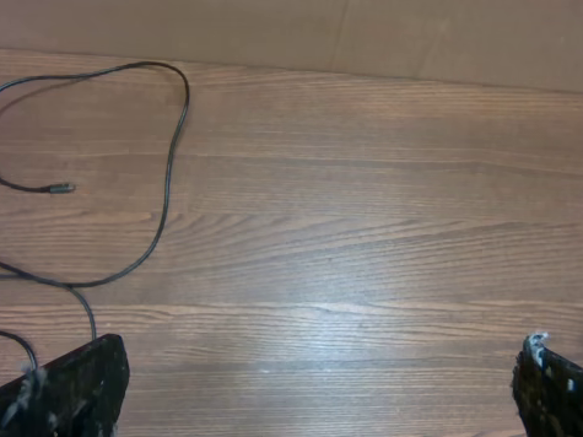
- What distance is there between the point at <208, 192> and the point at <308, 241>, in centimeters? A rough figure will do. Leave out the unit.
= 16
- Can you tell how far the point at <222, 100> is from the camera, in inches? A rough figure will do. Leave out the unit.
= 24
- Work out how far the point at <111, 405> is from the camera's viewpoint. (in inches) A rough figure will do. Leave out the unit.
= 4
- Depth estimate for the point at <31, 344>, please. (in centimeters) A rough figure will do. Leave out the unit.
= 48
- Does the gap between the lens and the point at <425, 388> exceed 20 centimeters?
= yes
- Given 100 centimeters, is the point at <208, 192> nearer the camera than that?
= yes
